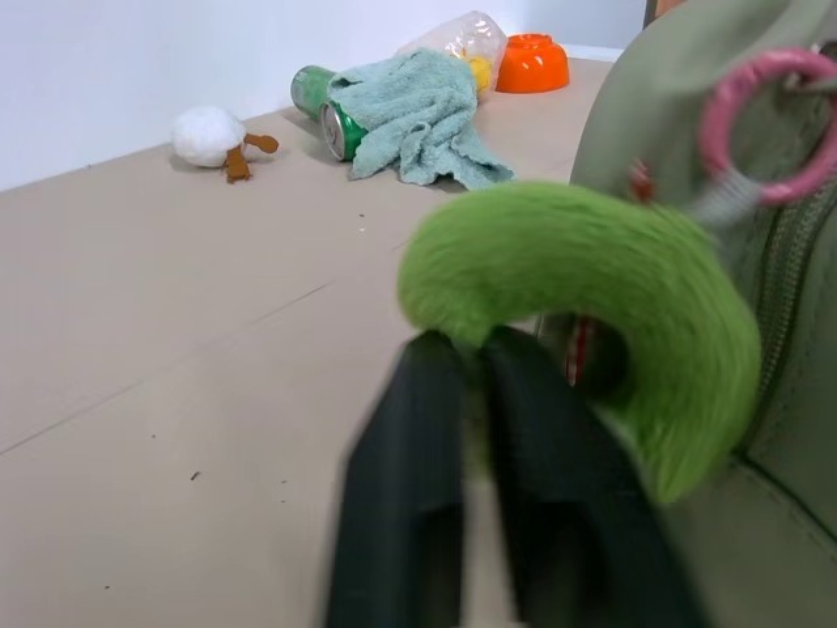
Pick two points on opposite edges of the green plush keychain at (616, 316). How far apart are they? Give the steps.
True span ≈ 5.9 cm
Opposite edges: (453, 200), (751, 413)
Span in pixels = √((751 - 453)² + (413 - 200)²) = 366 px
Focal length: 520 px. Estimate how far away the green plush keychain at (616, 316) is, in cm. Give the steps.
Depth = focal length · true span / span in pixels = 520 · 5.9 / 366 = 8.4 cm
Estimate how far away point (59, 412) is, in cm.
24.4
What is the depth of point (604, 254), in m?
0.080
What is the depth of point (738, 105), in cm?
8.1
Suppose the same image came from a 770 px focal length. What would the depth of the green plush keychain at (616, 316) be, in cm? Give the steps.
Depth = focal length · true span / span in pixels = 770 · 5.9 / 366 = 12.4 cm
